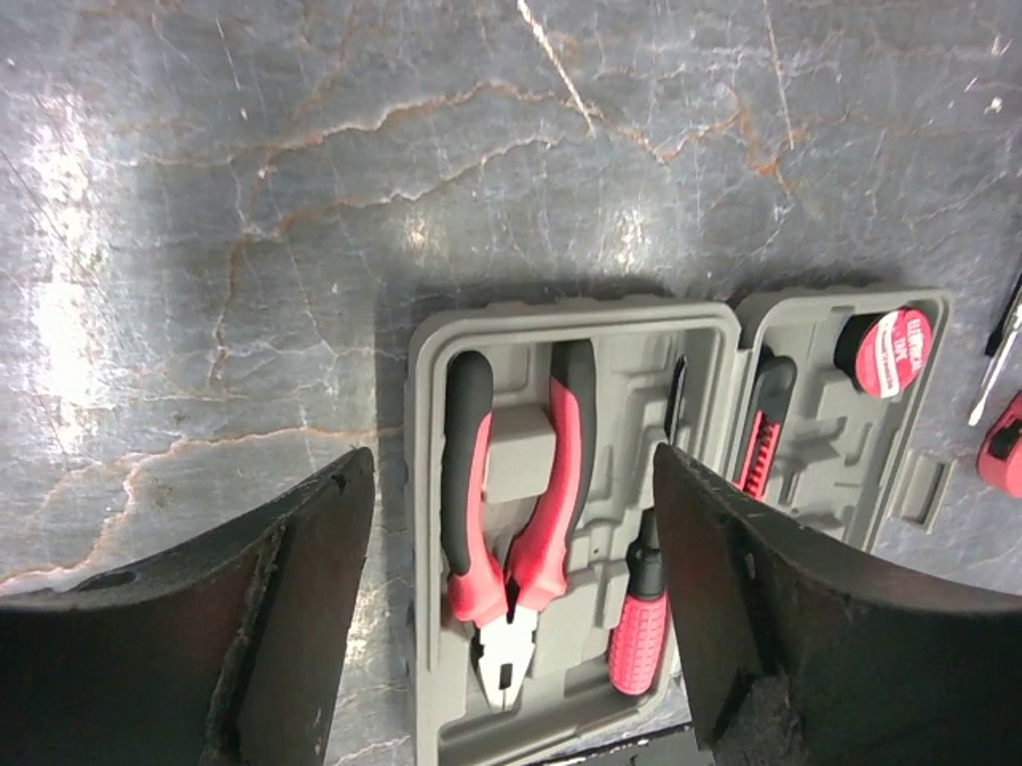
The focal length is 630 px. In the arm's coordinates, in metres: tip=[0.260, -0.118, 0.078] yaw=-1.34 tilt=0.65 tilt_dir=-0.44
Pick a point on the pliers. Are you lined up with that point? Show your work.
Pliers: at (487, 597)
Where the gripper would land if it went straight down: (448, 401)
Offset right in the image ≈ 0.012 m
Offset up in the image ≈ -0.078 m
Image right, in the arm's axes = (cos(yaw), sin(yaw)) = (cos(-1.34), sin(-1.34)) = (0.229, -0.973)
Image up, in the arm's axes = (-sin(yaw), cos(yaw)) = (0.973, 0.229)
Move = offset right × image right + offset up × image up = 0.012 × (0.229, -0.973) + (-0.078) × (0.973, 0.229) = (-0.073, -0.030) m
Goal = tip + move = (0.260, -0.118) + (-0.073, -0.030) = (0.187, -0.148) m
Length of the move = √((-0.073)² + (-0.030)²) = 0.079 m
Lined up (within 0.02 m)? 0.079 ≥ 0.02, so no
